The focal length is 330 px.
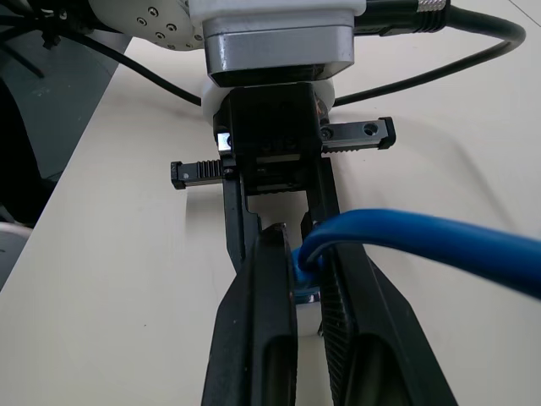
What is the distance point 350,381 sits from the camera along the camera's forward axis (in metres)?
0.064

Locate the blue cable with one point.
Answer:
[423, 241]

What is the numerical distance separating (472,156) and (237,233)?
0.613ft

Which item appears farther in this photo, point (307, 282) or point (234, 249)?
point (234, 249)

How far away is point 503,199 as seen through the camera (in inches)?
8.21

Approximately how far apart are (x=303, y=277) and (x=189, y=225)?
0.405ft

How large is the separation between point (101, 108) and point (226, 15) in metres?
0.202

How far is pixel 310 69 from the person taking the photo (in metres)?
0.097

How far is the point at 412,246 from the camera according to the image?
5.2cm

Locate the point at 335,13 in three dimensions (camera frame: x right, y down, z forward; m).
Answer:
(0.018, -0.048, 0.084)

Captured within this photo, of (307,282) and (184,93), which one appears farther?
(184,93)

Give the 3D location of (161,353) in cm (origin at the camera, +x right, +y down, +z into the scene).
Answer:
(-4.9, 7.1, 15.6)

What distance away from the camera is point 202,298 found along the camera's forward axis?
6.69 inches

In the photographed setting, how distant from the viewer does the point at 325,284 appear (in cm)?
7.7

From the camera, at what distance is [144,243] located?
0.187 meters

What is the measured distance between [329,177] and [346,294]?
76 mm

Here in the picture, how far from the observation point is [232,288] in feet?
0.236

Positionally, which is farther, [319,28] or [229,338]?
[319,28]
